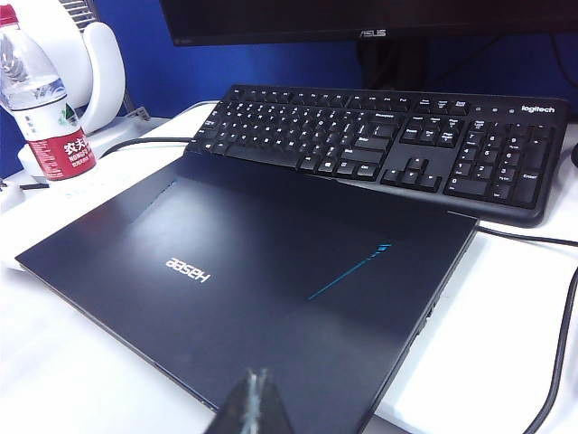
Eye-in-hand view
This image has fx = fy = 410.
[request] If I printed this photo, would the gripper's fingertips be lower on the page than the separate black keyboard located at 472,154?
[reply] Yes.
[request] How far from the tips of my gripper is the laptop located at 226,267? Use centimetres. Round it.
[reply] Something like 24 centimetres.
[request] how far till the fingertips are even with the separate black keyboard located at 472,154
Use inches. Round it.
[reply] Approx. 13 inches.
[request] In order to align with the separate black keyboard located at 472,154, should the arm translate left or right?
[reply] Right, no doubt.
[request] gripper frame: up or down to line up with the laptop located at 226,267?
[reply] To aim directly at the laptop located at 226,267, the end effector must shift, in its own frame, down.
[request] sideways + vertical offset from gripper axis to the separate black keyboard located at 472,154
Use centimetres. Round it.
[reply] It's 18 centimetres to the right and 8 centimetres down in the gripper's frame.
